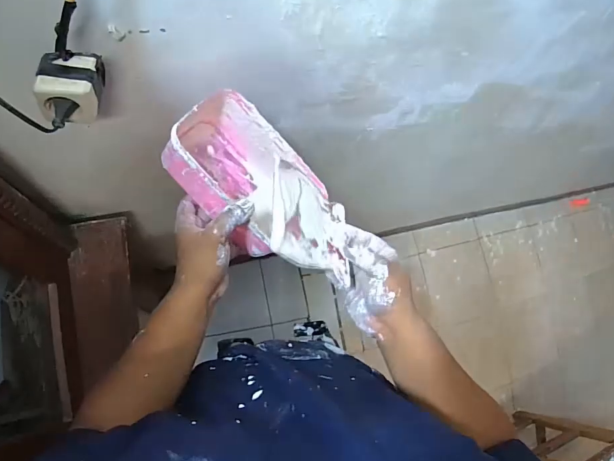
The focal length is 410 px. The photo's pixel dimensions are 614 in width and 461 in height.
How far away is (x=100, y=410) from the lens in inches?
14.05

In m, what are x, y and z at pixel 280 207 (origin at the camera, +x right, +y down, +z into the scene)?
(-0.024, -0.021, 0.377)

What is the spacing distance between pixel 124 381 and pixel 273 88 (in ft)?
1.429

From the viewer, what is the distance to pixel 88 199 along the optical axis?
72.2 centimetres

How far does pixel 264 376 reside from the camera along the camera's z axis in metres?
0.370

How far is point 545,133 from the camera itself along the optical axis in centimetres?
96.4

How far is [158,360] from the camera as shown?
38.1cm

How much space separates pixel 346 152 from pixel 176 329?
1.722 feet

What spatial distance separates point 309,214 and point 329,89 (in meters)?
0.274

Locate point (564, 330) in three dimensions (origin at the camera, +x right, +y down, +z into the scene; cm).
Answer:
(128.7, 45.8, 167.4)

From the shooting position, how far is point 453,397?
39.2 centimetres

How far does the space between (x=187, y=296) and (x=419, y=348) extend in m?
0.244

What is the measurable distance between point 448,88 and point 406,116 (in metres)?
0.101

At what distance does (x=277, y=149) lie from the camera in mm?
485

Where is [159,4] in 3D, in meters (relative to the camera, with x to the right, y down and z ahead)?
(-0.138, -0.233, 0.353)

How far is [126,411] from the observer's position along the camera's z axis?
13.98 inches

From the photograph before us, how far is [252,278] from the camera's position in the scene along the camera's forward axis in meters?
1.431
